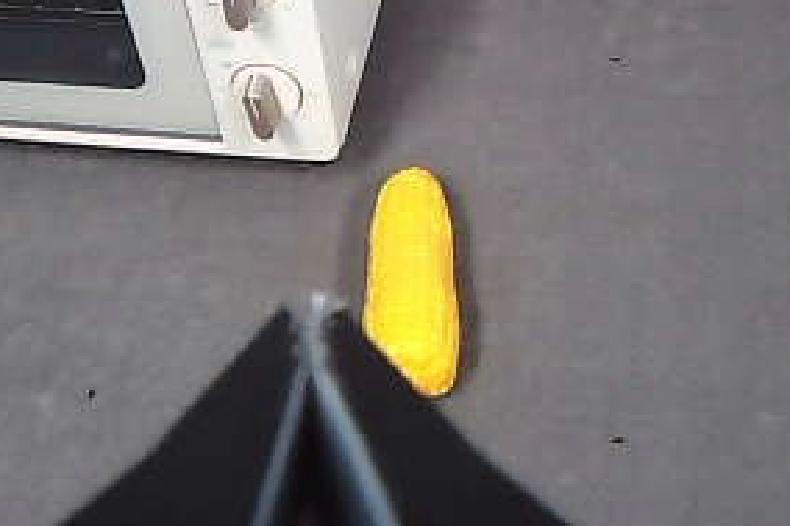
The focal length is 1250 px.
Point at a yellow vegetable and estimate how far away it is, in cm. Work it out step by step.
Location: (413, 293)
Edges: (368, 281), (454, 281)
Size in pixels = 454 − 368 = 86 px
Physical size ≈ 4.1 cm
Depth = focal length × physical size / size in pixels = 1250 × 4.1 / 86 = 59.6 cm
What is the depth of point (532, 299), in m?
0.617
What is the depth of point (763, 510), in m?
0.530
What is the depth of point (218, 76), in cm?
62.6
